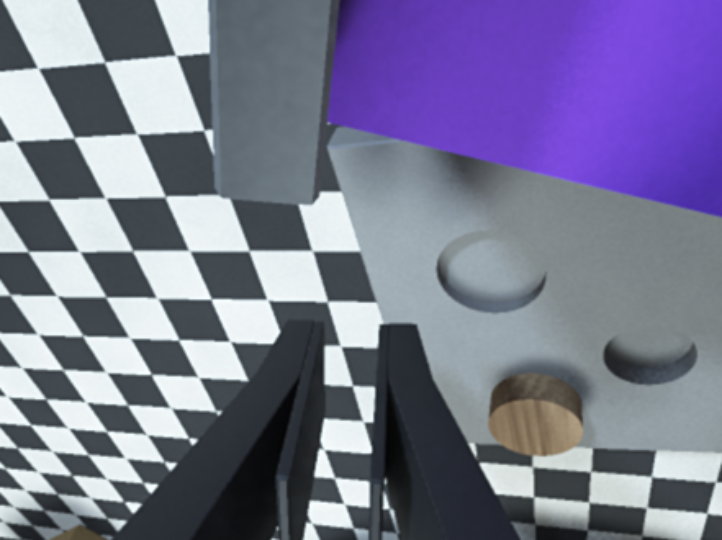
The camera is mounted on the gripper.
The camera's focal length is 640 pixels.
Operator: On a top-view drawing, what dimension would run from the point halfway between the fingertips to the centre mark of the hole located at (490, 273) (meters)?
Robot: 0.02
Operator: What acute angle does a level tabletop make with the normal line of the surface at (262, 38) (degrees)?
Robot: 75
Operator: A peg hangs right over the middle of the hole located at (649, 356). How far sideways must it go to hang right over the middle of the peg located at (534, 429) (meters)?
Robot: 0.03
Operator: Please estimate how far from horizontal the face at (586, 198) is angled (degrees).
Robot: 0
